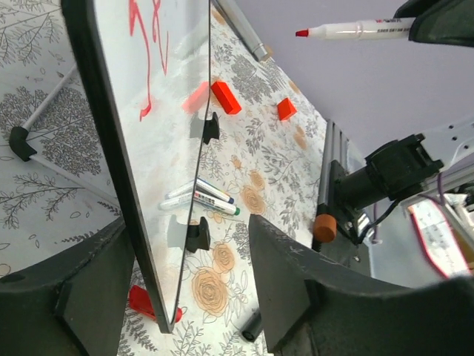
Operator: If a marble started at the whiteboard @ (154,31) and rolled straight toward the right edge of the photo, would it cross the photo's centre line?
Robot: yes
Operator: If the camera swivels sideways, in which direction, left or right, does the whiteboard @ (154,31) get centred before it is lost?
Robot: left
